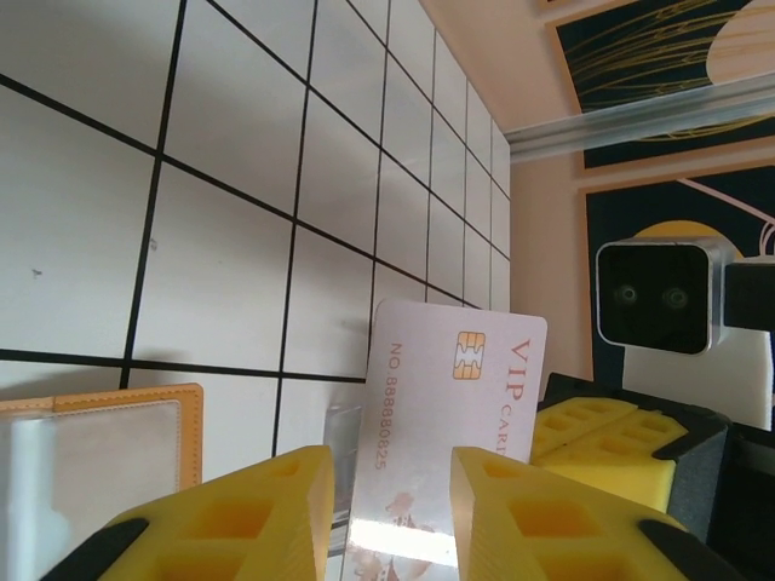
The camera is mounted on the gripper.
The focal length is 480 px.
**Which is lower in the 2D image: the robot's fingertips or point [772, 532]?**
Point [772, 532].

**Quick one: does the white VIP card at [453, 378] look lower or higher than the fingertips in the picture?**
Higher.

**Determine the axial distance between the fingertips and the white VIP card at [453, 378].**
21mm.

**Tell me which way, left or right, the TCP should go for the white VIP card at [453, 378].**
Right.

